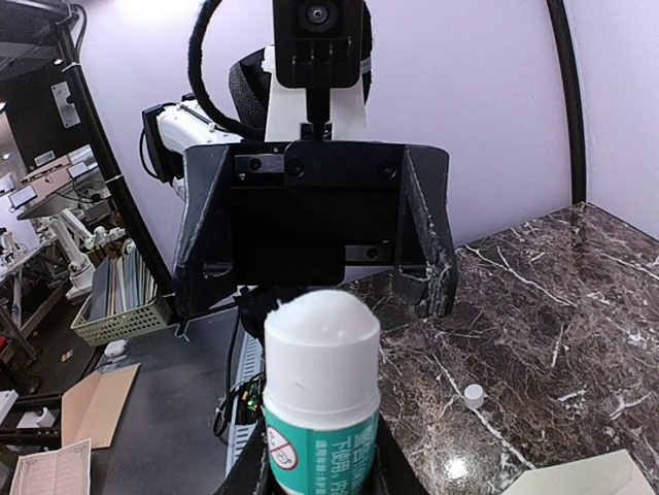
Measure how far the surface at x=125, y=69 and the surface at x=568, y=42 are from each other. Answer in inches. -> ~37 inches
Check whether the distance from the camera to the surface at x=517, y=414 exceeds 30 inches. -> no
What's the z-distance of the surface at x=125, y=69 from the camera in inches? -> ~22 inches
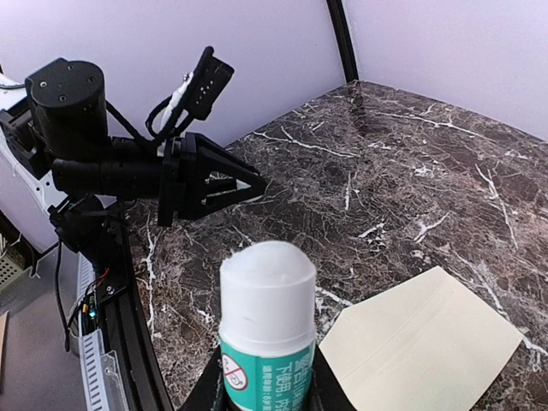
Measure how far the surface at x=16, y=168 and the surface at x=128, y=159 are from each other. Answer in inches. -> ~11 inches
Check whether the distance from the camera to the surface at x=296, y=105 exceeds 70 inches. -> no
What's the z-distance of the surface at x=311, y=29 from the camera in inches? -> ~27 inches
